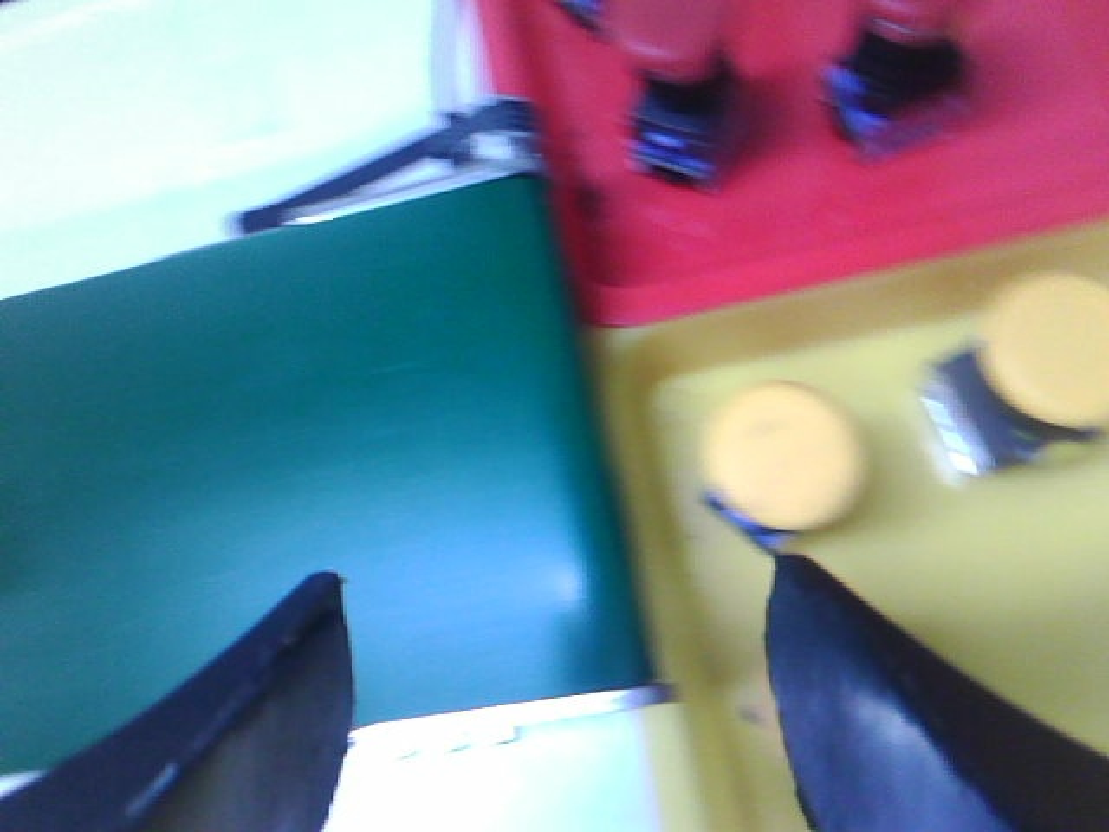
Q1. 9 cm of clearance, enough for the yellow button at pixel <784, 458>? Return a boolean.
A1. true

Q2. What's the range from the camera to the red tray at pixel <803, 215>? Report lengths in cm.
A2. It's 31.2 cm away.

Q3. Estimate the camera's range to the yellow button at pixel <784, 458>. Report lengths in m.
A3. Depth: 0.218 m.

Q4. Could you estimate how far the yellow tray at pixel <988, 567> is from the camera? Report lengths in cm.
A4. The yellow tray at pixel <988, 567> sits about 27.5 cm away.

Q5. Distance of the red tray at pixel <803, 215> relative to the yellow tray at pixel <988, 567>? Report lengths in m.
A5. Straight line: 0.135 m.

